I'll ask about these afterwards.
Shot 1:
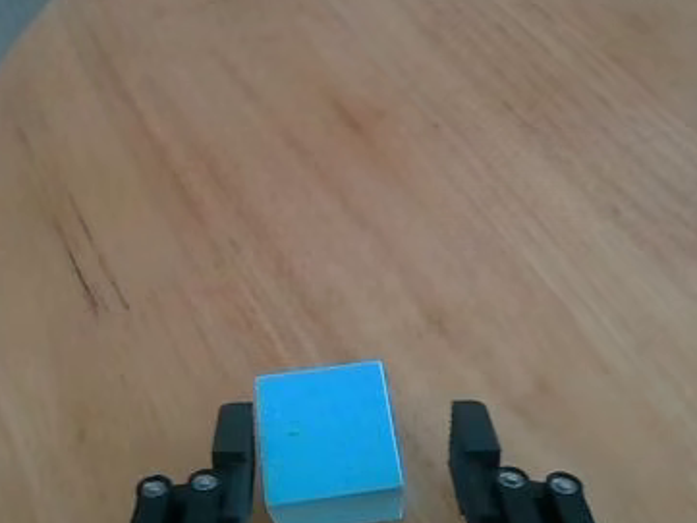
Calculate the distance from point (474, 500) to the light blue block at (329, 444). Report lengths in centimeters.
3.5 cm.
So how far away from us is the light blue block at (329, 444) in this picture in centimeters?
16.9 cm.
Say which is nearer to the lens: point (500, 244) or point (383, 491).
Point (383, 491).
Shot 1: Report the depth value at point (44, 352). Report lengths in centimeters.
21.9 cm.
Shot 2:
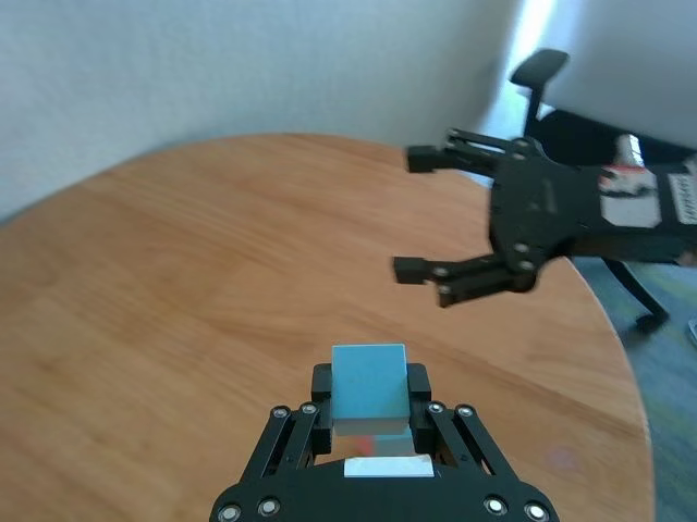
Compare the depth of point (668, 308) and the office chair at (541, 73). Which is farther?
Point (668, 308).
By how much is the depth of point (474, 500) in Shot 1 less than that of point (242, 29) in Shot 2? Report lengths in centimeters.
38.2 cm.
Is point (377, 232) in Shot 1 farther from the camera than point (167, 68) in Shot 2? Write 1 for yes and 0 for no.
0
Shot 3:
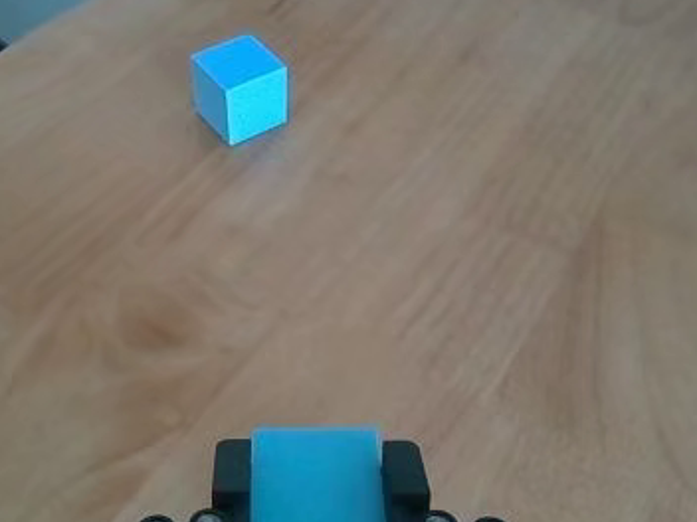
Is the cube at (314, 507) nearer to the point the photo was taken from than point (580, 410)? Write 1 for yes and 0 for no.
1
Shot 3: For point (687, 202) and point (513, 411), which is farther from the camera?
Point (687, 202).
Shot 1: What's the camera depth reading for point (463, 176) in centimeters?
24.3 cm.
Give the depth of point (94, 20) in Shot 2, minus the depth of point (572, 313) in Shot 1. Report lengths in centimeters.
19.6 cm.
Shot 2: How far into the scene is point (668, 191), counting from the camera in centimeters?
21.2 cm.
